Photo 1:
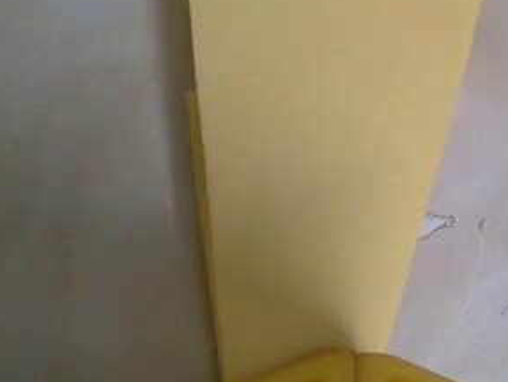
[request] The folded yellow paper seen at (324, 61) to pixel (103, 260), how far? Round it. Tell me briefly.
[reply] The distance is about 3 cm.
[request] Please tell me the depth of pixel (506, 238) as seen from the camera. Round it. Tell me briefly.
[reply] It's roughly 11 cm from the lens.
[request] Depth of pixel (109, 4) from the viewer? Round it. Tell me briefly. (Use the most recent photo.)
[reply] Roughly 7 cm from the viewpoint.
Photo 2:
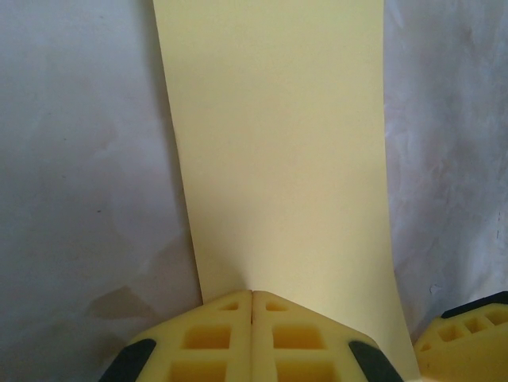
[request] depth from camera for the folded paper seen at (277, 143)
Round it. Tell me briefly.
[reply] I'd estimate 10 cm.
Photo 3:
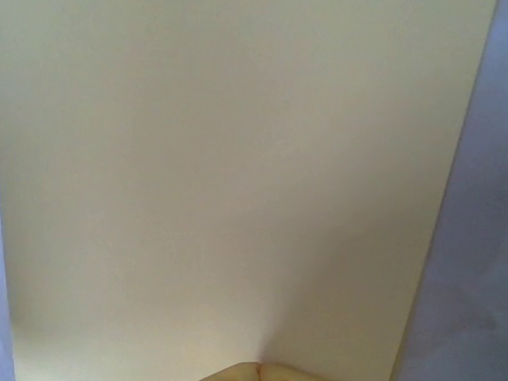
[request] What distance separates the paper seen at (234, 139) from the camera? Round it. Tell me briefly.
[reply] Its depth is about 9 cm.
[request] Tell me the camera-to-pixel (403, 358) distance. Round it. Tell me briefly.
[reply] I'd estimate 7 cm.
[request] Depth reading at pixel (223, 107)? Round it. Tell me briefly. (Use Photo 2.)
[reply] Roughly 9 cm from the viewpoint.
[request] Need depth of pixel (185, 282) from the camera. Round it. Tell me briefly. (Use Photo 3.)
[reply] Its depth is about 10 cm.
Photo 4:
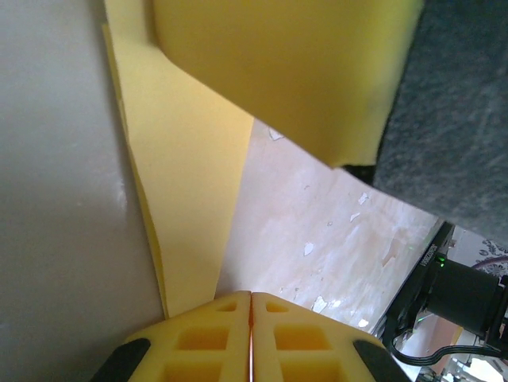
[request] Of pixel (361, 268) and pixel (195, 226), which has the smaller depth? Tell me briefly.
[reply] Pixel (195, 226) is in front.
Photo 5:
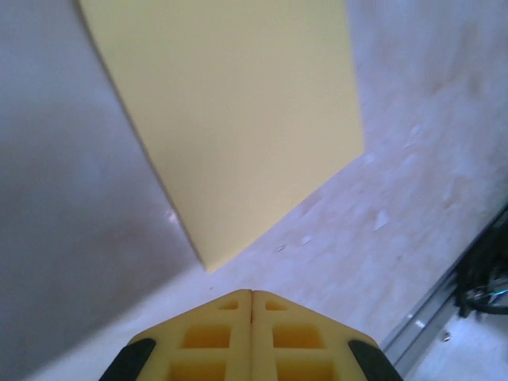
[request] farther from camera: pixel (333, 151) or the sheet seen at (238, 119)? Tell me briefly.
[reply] That would be pixel (333, 151).
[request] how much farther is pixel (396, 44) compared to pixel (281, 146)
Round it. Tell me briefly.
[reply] Pixel (396, 44) is 3 cm farther back.
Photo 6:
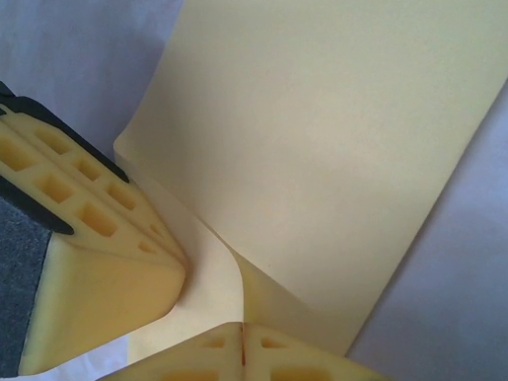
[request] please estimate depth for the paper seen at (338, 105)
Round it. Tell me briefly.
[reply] Estimated at 9 cm.
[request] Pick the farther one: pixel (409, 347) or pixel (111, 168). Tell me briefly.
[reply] The more distant is pixel (111, 168).
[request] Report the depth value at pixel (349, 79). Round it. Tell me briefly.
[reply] The depth is 9 cm.
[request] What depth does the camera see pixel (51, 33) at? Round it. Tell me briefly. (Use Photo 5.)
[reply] The camera is 7 cm from pixel (51, 33).
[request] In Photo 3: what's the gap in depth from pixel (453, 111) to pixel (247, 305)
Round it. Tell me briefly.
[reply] Around 3 cm, I think.
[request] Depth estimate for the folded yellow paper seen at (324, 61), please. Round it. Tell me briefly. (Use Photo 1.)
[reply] Approximately 8 cm.
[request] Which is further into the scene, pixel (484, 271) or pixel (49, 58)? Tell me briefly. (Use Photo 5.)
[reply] It's pixel (484, 271).
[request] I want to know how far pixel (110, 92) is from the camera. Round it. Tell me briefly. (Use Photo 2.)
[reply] Pixel (110, 92) sits about 7 cm away.
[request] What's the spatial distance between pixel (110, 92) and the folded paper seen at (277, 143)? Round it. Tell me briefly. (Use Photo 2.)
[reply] The distance is about 5 cm.
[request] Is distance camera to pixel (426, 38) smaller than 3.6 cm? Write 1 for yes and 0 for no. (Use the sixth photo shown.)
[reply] 0
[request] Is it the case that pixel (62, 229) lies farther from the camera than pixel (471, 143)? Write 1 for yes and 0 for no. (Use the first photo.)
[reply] 0
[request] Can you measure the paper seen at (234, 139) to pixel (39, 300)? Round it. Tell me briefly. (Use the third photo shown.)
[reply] About 11 cm apart.
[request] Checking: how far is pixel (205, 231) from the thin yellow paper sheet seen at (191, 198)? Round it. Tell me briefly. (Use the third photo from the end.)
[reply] I get 1 cm.
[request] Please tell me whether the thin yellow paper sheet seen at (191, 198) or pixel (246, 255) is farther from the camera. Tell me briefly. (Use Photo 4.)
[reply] It's pixel (246, 255).
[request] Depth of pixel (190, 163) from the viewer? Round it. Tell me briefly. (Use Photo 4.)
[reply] Roughly 7 cm from the viewpoint.
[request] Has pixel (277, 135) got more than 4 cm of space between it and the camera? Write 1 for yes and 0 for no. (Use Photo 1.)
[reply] 1
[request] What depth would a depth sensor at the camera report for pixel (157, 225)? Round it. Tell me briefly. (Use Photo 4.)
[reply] That's 7 cm.
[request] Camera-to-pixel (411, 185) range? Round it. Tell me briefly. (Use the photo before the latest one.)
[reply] Depth: 20 cm.
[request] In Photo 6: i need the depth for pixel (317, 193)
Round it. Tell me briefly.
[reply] Estimated at 9 cm.
